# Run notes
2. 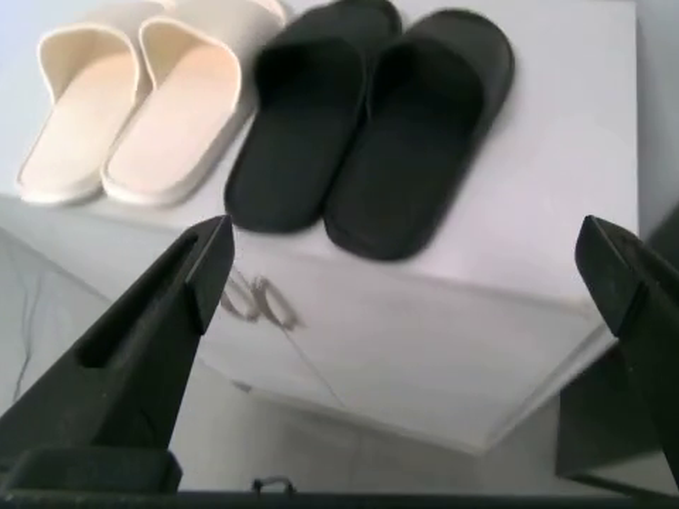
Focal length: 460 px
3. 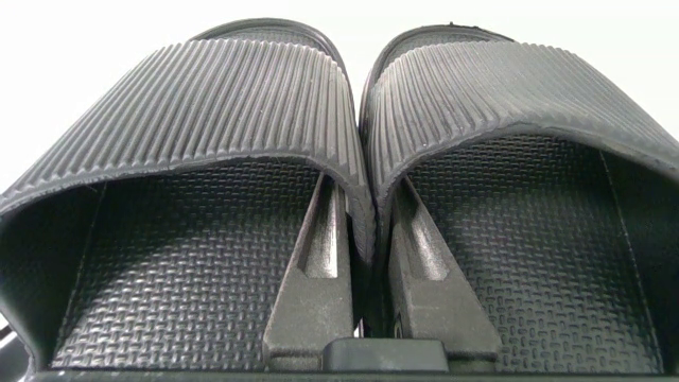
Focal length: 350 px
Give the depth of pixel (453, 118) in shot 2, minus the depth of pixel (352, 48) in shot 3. -2.1 inches
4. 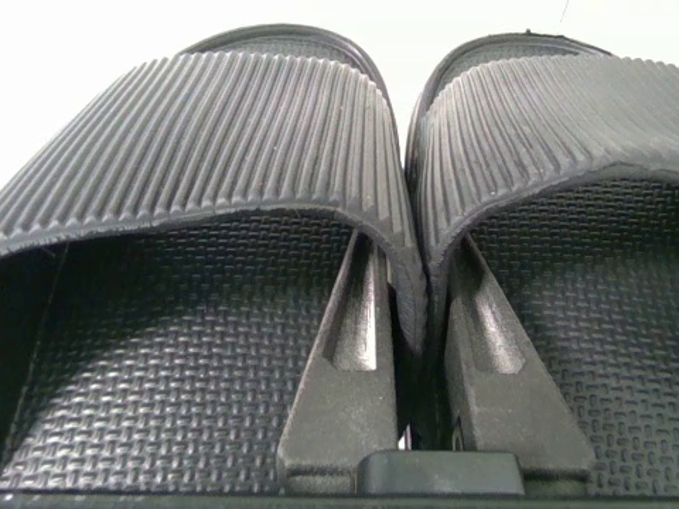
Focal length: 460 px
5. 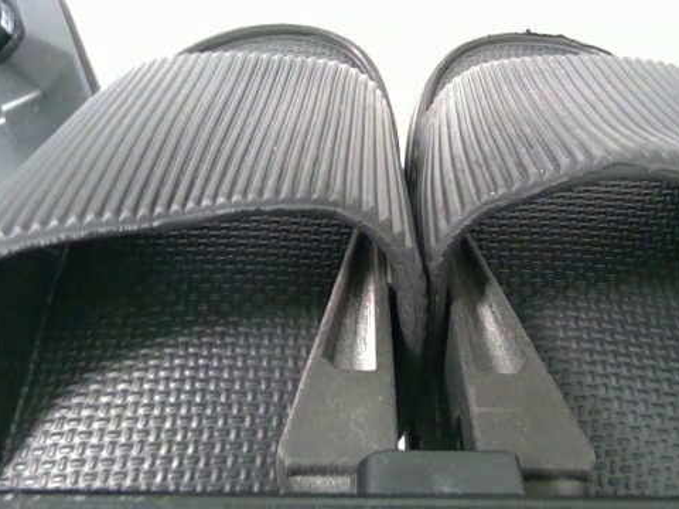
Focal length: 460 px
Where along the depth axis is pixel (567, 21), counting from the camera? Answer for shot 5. ~16.1 inches
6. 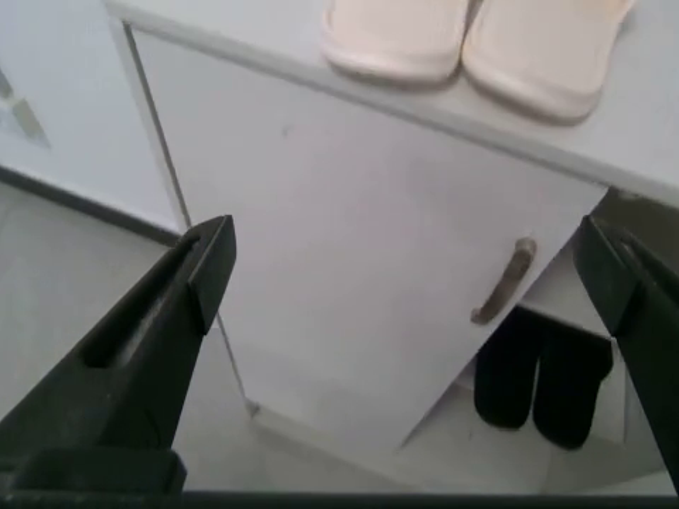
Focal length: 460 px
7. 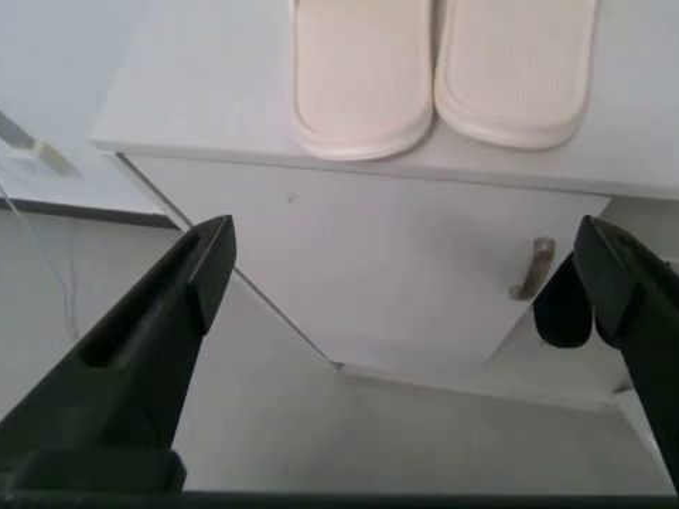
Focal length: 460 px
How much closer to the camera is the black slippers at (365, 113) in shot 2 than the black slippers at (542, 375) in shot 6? 10.2 inches
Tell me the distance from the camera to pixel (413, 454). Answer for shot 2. ~40.5 inches
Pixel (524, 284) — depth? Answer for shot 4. ~3.9 inches
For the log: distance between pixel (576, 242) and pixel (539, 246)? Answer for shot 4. ~0.4 inches
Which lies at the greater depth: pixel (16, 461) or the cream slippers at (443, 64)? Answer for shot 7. the cream slippers at (443, 64)
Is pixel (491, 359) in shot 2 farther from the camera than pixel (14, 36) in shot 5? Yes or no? yes
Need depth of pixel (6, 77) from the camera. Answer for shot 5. ~12.7 inches
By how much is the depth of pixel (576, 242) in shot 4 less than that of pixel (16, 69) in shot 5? 8.7 inches
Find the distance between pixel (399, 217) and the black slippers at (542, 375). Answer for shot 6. ~17.8 inches
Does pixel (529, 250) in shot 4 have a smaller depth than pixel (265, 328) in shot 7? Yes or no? yes
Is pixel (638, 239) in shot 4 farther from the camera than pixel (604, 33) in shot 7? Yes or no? no
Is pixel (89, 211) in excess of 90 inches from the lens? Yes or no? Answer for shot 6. no
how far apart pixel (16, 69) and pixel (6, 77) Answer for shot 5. ~0.3 inches
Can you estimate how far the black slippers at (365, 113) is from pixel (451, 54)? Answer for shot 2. ~3.0 inches
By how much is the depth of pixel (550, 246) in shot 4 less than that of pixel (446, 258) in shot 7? 8.2 inches
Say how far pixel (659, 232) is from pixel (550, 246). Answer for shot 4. ~1.1 inches
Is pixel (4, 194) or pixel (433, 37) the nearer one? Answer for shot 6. pixel (433, 37)
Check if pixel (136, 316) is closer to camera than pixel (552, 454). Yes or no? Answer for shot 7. yes
